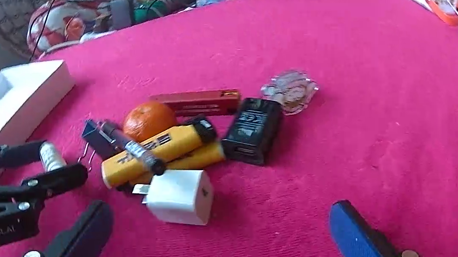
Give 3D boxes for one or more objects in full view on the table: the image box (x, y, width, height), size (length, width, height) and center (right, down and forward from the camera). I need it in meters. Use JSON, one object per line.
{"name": "black power adapter", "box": [221, 98, 62, 67], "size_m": [0.043, 0.028, 0.020], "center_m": [0.018, 0.004, 0.172]}

